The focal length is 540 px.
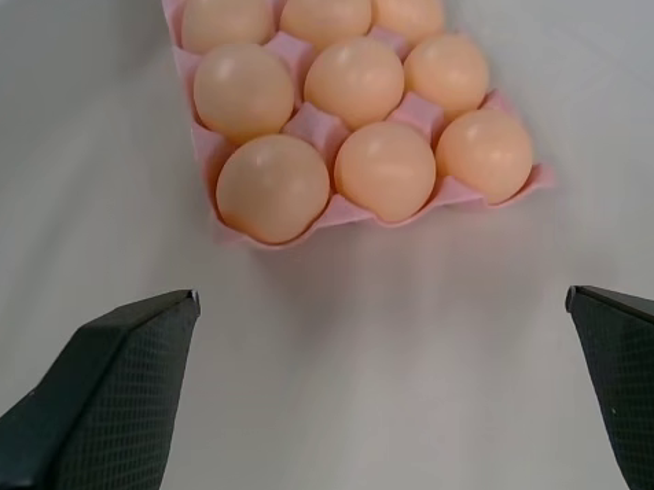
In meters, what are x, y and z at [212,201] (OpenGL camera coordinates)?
(-0.041, 0.016, -0.197)

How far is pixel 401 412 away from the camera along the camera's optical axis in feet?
0.563

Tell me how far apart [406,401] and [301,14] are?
165 millimetres

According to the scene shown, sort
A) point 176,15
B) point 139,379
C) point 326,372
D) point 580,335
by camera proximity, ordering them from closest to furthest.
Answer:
point 139,379, point 580,335, point 326,372, point 176,15

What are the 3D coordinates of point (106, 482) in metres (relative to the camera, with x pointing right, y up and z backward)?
(-0.026, -0.028, -0.065)

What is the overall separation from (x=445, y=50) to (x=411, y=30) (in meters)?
0.029

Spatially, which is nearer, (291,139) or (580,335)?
(580,335)

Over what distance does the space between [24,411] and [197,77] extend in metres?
0.169

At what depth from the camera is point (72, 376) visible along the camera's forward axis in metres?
0.066

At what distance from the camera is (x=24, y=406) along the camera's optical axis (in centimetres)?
6.2

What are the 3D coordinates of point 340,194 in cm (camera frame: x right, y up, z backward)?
(0.5, 1.8, -19.8)

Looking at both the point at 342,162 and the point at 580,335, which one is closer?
the point at 580,335

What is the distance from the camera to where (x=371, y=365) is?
18.4cm

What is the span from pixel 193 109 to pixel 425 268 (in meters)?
0.109

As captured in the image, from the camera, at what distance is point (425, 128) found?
0.213m

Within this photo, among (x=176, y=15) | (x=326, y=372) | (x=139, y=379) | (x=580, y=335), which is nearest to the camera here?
(x=139, y=379)

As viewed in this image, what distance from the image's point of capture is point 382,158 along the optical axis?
0.625 feet

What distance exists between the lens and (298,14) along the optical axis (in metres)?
0.234

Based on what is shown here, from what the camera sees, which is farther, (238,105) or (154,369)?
(238,105)

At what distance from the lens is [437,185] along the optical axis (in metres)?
0.204

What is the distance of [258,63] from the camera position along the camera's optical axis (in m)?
0.205

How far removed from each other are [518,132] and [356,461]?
13.3 cm

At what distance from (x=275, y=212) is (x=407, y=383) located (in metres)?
0.072
